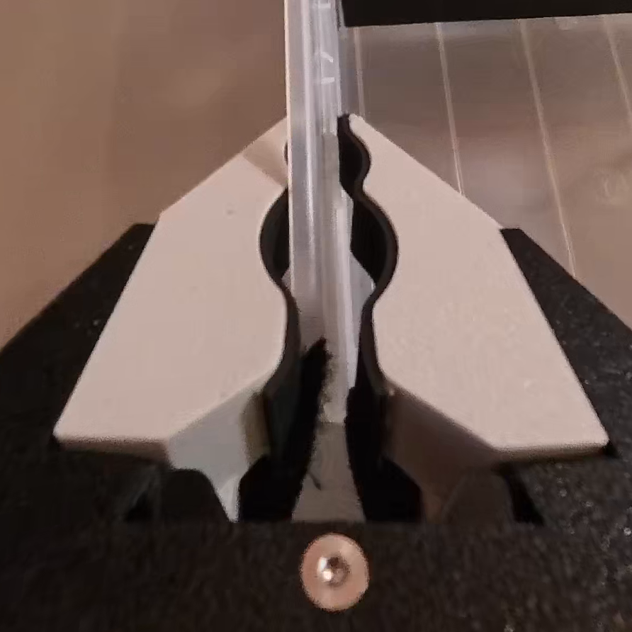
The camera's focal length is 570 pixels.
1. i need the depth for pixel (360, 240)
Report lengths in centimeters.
10.6 cm
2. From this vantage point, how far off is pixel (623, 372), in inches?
3.0 in
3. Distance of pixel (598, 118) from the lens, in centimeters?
20.2 cm
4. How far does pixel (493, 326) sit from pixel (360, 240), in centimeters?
3.4 cm
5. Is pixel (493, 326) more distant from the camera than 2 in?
yes
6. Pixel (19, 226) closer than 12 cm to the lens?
no
